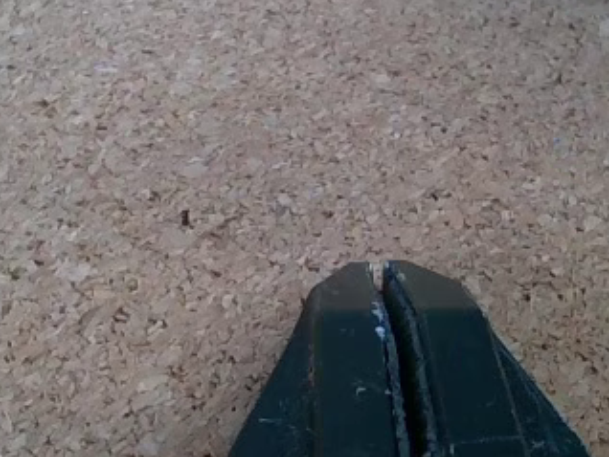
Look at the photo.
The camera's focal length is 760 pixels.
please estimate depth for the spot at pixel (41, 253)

11.6 centimetres

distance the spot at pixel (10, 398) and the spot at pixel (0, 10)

8.6 centimetres

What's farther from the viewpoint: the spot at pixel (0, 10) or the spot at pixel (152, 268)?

the spot at pixel (0, 10)

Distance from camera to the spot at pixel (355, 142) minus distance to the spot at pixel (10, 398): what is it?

2.7 centimetres

